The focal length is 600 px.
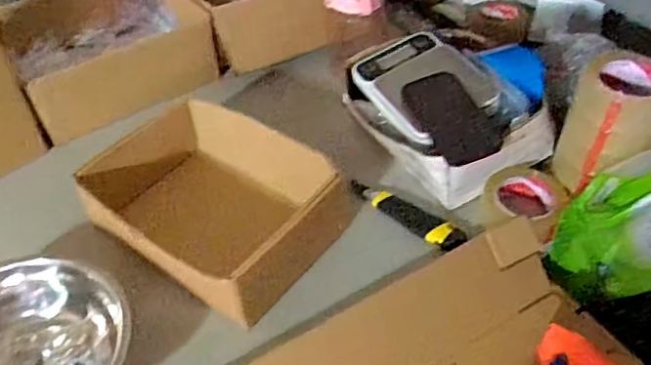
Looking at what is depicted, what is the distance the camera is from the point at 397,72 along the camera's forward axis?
93.4 centimetres

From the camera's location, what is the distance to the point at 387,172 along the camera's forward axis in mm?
944

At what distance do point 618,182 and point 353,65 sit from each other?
17.01 inches

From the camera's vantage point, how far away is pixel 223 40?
1065 millimetres

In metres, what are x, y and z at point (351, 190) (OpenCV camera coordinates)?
(0.039, 0.012, 0.896)

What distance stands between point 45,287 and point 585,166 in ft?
2.29

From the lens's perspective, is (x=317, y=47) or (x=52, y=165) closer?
(x=52, y=165)

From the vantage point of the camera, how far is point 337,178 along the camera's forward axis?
30.19 inches

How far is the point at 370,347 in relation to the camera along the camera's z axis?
0.67 m

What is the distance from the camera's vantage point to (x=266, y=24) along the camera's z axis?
1.08 metres

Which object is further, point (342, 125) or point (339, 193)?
point (342, 125)

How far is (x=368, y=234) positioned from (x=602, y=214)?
315 millimetres

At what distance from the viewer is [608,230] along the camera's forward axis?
83.4cm

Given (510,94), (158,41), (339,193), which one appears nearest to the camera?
(339,193)

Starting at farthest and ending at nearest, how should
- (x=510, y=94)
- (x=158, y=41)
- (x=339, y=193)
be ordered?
1. (x=158, y=41)
2. (x=510, y=94)
3. (x=339, y=193)

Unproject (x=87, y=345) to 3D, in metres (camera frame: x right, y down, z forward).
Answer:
(-0.265, 0.182, 0.670)

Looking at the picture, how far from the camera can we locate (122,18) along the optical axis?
116.3 centimetres

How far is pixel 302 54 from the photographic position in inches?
43.47

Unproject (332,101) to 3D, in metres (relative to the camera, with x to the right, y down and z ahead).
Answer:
(0.014, -0.153, 1.129)

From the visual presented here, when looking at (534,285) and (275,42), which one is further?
(275,42)

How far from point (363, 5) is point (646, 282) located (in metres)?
0.61

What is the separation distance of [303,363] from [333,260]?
0.27 meters

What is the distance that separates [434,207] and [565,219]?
190mm
